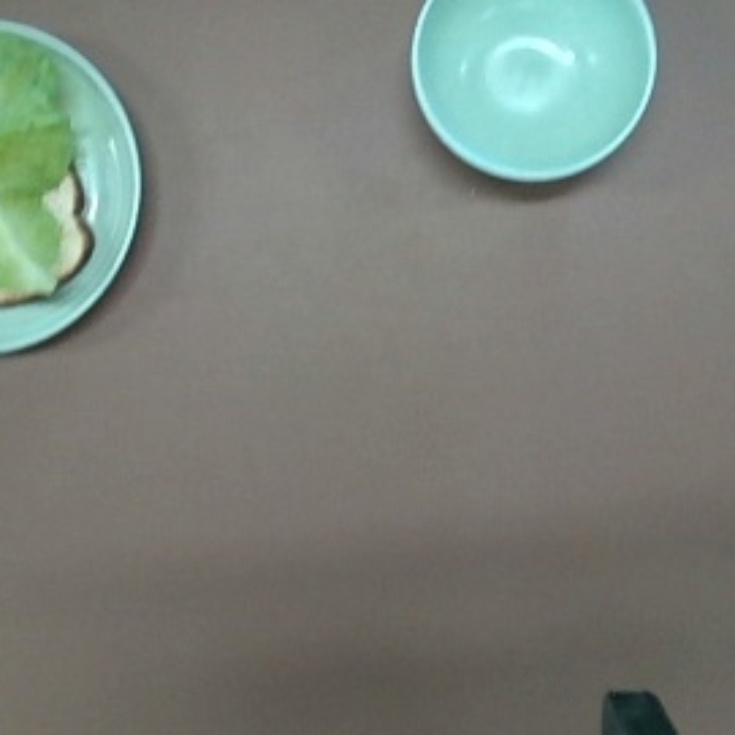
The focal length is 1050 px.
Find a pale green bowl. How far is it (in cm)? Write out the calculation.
Position in the image: (535, 55)
Edges: (413, 58), (654, 58)
Size in the image = 654 - 413 = 241 px
Real size ≈ 13.5 cm
Depth = focal length * real size / size in the image = 1050 * 13.5 / 241 = 58.8 cm
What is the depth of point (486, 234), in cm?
63.4
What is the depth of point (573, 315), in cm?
63.1
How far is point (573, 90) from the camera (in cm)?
61.6
